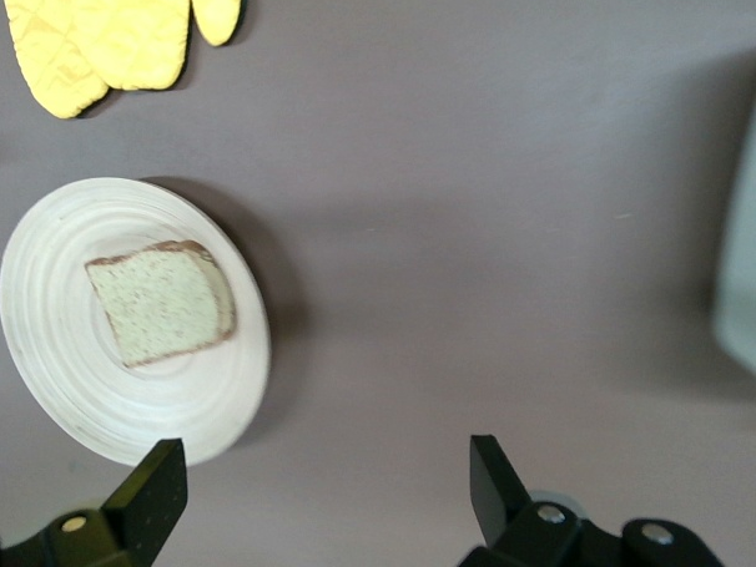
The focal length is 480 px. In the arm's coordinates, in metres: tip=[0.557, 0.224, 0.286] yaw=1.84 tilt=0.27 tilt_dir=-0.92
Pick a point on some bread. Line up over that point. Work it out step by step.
Bread: pixel (164, 293)
Going straight down, the gripper lands at: (422, 270)
Gap right in the picture: about -0.240 m
Gap up in the picture: about -0.024 m
Picture right, in the arm's axes = (cos(yaw), sin(yaw)) = (cos(1.84), sin(1.84)) = (-0.266, 0.964)
Picture up, in the arm's axes = (-sin(yaw), cos(yaw)) = (-0.964, -0.266)
Move = gap right * picture right + gap up * picture up = -0.240 * (-0.266, 0.964) + (-0.024) * (-0.964, -0.266) = (0.087, -0.225) m
Target = tip + move = (0.557, 0.224) + (0.087, -0.225) = (0.644, -0.001) m
Length of the move = sqrt(0.087^2 + (-0.225)^2) = 0.241 m
Lined up to begin with (within 0.02 m)? 0.241 >= 0.02, so no
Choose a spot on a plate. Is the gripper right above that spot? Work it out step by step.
Plate: pixel (200, 398)
Going straight down, the gripper lands at: (422, 270)
Gap right in the picture: about -0.220 m
Gap up in the picture: about -0.136 m
Picture right, in the arm's axes = (cos(yaw), sin(yaw)) = (cos(1.84), sin(1.84)) = (-0.266, 0.964)
Picture up, in the arm's axes = (-sin(yaw), cos(yaw)) = (-0.964, -0.266)
Move = gap right * picture right + gap up * picture up = -0.220 * (-0.266, 0.964) + (-0.136) * (-0.964, -0.266) = (0.190, -0.176) m
Target = tip + move = (0.557, 0.224) + (0.190, -0.176) = (0.747, 0.048) m
Length of the move = sqrt(0.190^2 + (-0.176)^2) = 0.259 m
Lined up (within 0.02 m)? 0.259 >= 0.02, so no
